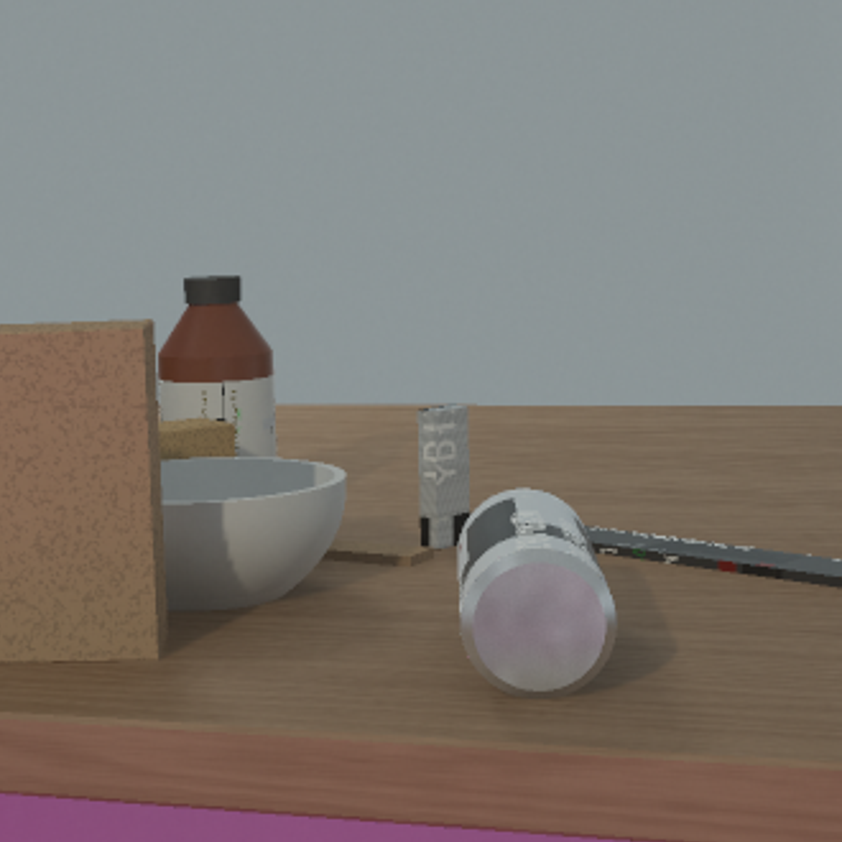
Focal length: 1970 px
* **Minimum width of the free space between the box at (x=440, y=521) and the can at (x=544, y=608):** 141 mm
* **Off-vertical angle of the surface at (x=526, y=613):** 0 deg
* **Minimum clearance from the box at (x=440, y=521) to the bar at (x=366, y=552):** 17 mm
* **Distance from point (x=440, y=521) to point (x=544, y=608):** 279 mm
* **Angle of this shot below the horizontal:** 7 deg
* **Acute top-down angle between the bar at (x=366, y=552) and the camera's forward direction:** 62 deg
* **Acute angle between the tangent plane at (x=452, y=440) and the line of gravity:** 0 deg
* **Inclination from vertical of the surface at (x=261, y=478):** 6 deg
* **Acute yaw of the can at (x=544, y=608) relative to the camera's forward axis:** 1 deg
